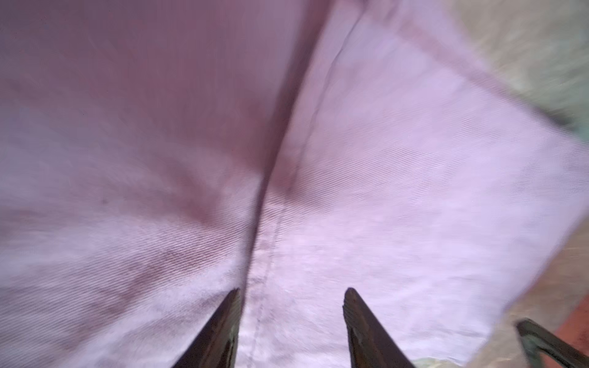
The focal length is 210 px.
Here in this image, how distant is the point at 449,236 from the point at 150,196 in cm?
21.1

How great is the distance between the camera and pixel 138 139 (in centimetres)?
9.6

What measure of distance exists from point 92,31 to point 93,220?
3.02 inches

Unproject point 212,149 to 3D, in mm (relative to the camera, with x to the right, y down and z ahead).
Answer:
(-42, -17, 109)

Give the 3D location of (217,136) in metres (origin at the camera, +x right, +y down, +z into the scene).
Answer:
(-0.039, -0.023, 0.107)

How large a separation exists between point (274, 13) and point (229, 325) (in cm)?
12.8

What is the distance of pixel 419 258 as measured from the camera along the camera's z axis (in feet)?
0.531

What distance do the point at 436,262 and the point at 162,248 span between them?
20.2cm

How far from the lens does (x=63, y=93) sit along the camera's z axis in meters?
0.083

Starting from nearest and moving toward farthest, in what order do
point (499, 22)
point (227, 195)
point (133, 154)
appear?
point (133, 154), point (227, 195), point (499, 22)

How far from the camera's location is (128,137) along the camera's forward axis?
9.5 cm

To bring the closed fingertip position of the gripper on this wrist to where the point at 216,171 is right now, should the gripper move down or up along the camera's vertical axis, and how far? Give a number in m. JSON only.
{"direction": "up", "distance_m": 0.057}

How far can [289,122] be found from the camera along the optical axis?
0.116m

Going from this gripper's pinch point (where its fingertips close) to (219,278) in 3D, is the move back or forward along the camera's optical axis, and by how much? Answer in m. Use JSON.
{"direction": "forward", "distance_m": 0.041}

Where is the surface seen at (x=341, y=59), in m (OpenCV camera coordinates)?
(0.027, -0.063, 0.112)

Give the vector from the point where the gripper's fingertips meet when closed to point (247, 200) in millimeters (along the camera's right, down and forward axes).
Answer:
(-27, -41, 32)

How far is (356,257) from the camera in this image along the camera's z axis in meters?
0.143

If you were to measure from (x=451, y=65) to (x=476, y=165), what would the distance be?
76mm

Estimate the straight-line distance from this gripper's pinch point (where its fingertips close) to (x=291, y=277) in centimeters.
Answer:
4.6

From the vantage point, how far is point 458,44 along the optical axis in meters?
0.137

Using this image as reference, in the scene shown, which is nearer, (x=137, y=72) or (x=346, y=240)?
(x=137, y=72)

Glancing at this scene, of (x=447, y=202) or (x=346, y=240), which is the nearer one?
(x=346, y=240)

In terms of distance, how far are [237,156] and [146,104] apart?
0.150 ft

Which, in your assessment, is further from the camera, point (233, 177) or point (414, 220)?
point (414, 220)

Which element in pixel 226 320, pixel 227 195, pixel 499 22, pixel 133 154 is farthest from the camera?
pixel 499 22

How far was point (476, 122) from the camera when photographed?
158mm

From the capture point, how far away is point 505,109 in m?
0.166
